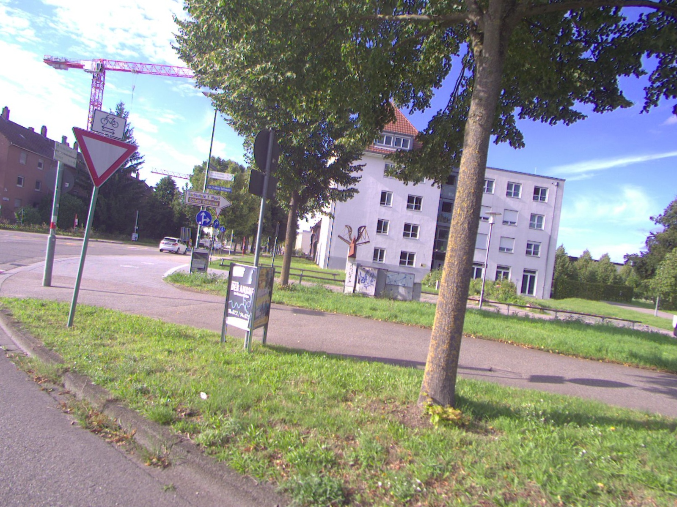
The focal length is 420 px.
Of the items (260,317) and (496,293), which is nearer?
(260,317)

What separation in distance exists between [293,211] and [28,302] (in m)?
9.19

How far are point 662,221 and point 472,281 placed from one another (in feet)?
259

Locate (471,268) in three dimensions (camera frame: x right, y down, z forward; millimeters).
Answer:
(1362, 144, 4249)

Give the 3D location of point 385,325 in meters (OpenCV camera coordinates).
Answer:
(1.16, 1.70, 10.09)

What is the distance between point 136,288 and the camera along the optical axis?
11.7 m

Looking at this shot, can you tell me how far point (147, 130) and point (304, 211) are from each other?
10764 millimetres

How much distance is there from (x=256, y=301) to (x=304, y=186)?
9.81 m

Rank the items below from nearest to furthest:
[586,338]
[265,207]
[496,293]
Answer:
[265,207]
[586,338]
[496,293]

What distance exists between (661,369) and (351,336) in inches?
255

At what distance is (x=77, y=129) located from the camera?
233 inches

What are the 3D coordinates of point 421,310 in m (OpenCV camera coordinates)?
(2.53, 1.68, 12.65)

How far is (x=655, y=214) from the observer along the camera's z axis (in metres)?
64.8

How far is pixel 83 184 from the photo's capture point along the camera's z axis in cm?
5896

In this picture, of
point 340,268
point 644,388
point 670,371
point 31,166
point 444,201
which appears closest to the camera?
point 644,388

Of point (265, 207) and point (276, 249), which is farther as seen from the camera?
point (276, 249)

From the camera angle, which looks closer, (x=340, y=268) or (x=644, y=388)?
(x=644, y=388)

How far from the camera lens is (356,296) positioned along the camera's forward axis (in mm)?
16995

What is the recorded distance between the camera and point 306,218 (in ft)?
57.1

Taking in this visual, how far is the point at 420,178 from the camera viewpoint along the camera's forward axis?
7636mm

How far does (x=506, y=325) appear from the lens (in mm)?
11963

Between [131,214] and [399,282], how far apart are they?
59.0 m

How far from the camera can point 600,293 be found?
42844 mm
